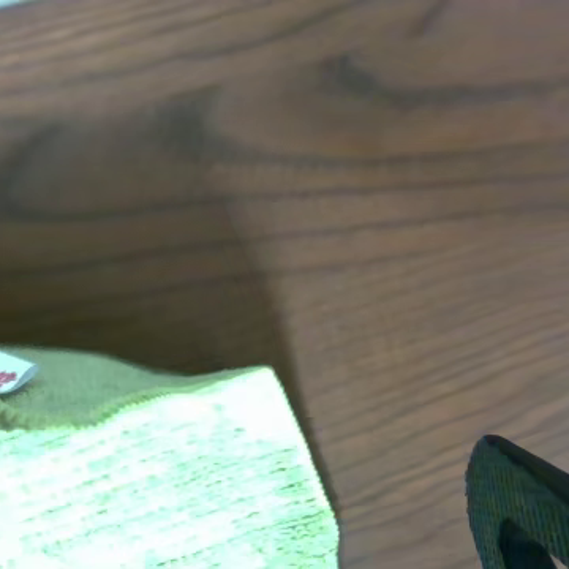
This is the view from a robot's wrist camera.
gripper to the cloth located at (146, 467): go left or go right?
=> Left
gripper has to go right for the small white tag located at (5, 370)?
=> No
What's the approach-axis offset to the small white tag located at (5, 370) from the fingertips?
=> 11.3 centimeters
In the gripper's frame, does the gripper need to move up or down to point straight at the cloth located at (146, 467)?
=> Down
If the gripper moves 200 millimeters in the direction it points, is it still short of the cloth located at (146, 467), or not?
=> No
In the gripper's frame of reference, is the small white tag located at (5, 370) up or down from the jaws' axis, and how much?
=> Down: 5.5 centimeters
